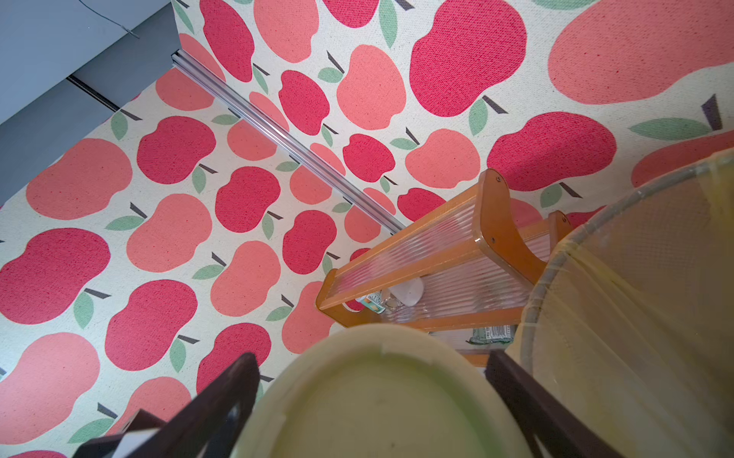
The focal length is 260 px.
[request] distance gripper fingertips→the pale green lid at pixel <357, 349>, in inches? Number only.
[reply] 1.0
